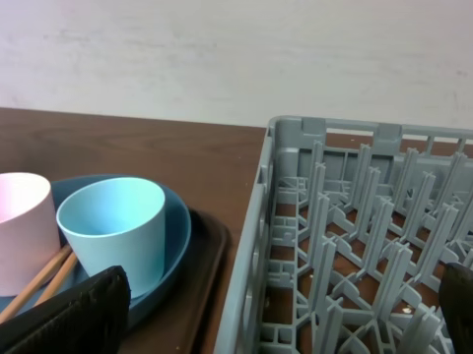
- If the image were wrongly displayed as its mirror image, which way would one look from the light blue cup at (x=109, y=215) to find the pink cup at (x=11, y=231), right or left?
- right
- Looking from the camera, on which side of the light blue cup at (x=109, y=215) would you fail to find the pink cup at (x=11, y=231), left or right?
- right
